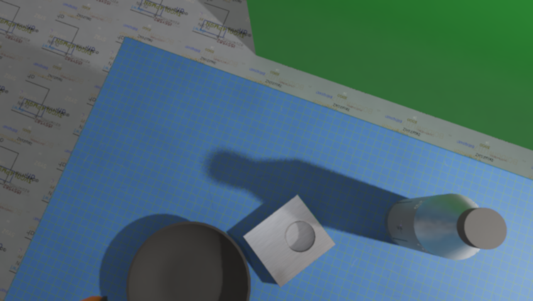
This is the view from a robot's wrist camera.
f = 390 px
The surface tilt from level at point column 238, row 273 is 42°.
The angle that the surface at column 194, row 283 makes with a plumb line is 90°.
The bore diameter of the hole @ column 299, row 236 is 3.5 centimetres.
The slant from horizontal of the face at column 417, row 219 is 90°.
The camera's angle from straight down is 10°.
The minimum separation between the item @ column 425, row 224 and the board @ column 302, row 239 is 6.2 centimetres.
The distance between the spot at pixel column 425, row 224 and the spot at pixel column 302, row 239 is 16.1 centimetres.
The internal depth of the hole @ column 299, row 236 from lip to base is 1.7 centimetres.
